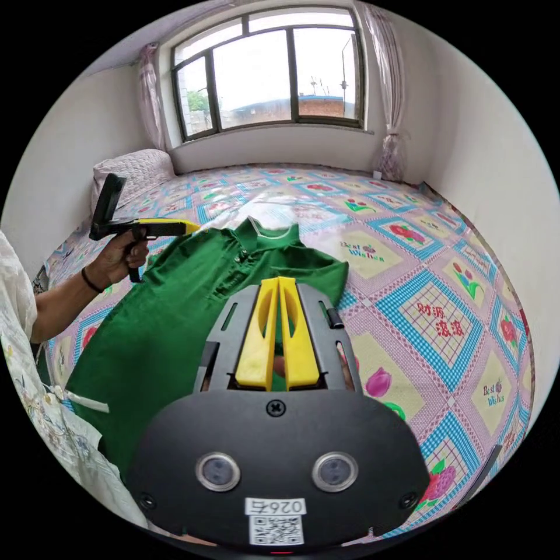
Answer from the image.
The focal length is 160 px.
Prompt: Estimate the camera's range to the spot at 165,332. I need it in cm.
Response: Approximately 28.6 cm.

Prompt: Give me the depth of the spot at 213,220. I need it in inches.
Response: 24.1 in from the camera.

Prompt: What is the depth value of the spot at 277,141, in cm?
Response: About 122.0 cm from the camera.

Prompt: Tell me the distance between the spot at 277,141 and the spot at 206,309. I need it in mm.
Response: Just about 1659 mm.

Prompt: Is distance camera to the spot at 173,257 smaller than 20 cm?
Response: No.

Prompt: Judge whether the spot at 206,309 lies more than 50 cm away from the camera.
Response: No.

